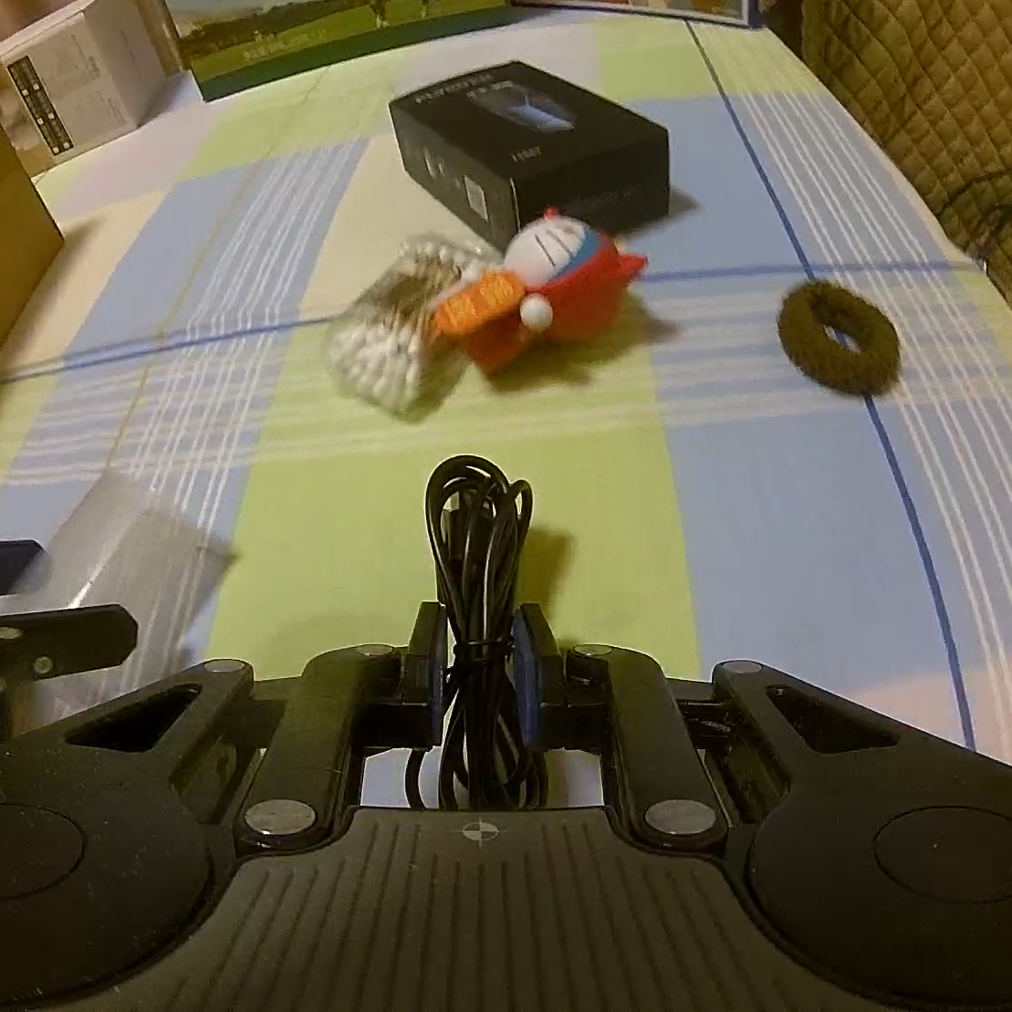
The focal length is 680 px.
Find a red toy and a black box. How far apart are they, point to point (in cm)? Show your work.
Red toy: pixel (559, 285), depth ≈ 21.9 cm
Black box: pixel (504, 144), depth ≈ 26.5 cm
Offset in the image plane ≈ 7.6 cm
Depth offset = 26.5 - 21.9 = 4.6 cm
Straight-line distance = √(offset in the image plane² + depth offset²) = √(7.6² + 4.6²) = 8.9 cm
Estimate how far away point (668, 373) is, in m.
0.234
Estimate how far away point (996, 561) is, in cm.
16.5
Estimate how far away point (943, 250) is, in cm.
24.9
